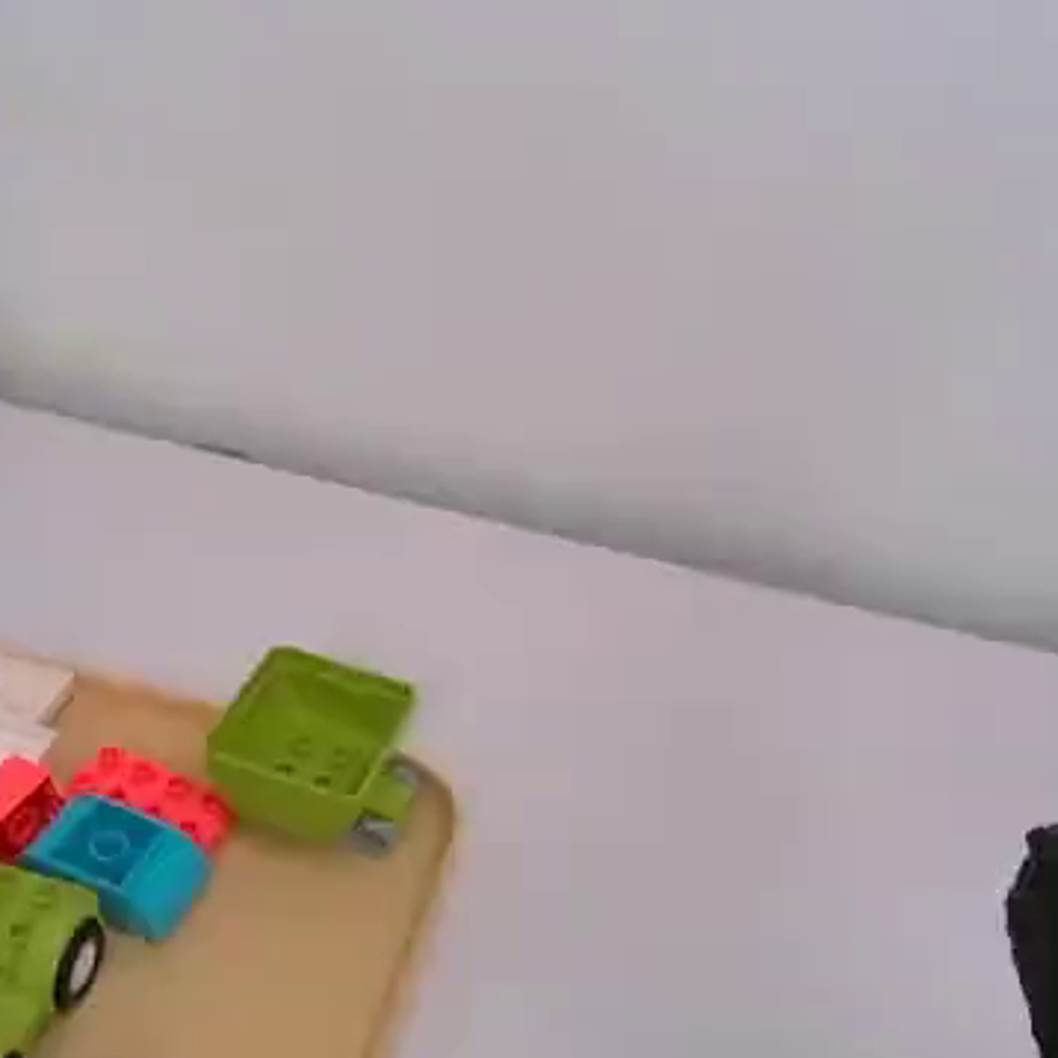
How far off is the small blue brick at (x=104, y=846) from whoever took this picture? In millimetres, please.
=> Approx. 411 mm.
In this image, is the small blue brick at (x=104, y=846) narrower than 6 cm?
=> Yes.
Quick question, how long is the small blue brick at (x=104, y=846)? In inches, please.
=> Approx. 2.2 in.
